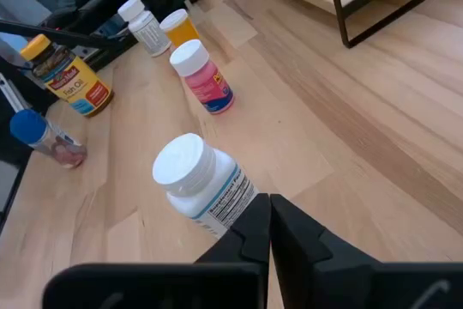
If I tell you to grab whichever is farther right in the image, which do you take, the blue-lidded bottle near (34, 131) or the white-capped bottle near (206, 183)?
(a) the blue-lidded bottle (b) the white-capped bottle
(b) the white-capped bottle
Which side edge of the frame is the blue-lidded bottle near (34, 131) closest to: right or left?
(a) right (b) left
(b) left
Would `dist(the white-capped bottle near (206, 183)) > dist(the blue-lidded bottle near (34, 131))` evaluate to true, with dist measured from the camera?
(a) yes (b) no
(b) no
